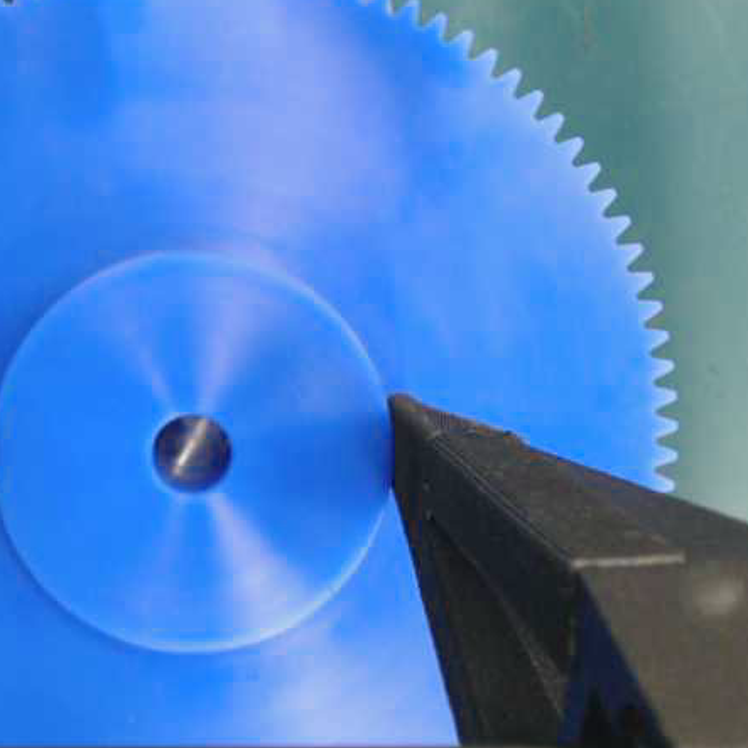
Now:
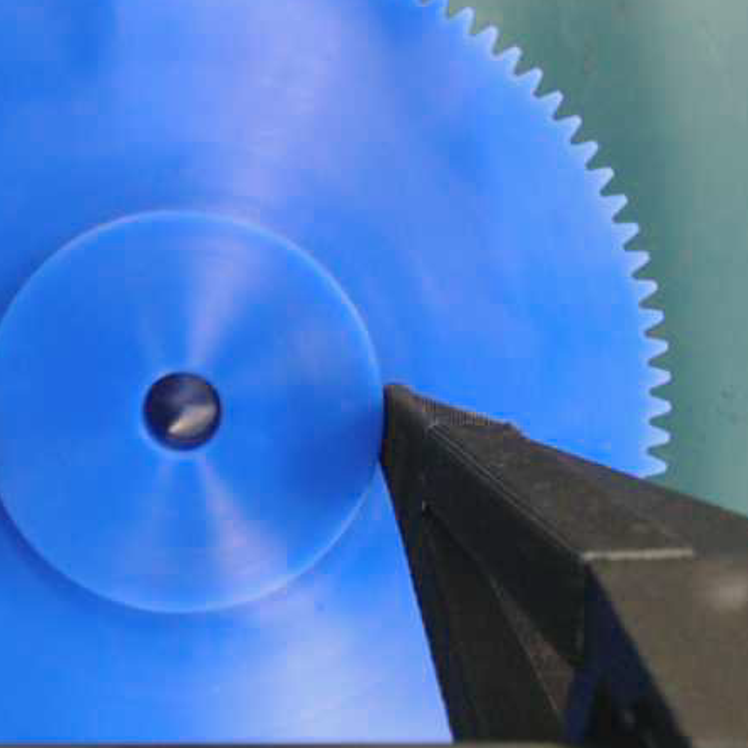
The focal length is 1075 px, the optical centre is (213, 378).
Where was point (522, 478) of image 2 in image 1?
on the gripper
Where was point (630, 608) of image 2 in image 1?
on the gripper
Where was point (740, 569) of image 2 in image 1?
on the gripper
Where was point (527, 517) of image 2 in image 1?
on the gripper
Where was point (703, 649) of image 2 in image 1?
on the gripper
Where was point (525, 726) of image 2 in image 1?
on the gripper
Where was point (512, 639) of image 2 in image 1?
on the gripper
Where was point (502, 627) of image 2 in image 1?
on the gripper
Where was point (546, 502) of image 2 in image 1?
on the gripper
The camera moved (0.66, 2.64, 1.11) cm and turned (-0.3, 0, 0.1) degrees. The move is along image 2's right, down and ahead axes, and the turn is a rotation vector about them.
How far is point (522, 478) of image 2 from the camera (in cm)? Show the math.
Match in image 1: it moves with the camera, so can't triangulate
Depth by eye: about 12.1 cm
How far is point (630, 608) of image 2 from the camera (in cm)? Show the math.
Match in image 1: it moves with the camera, so can't triangulate
Depth by eye: about 9.2 cm
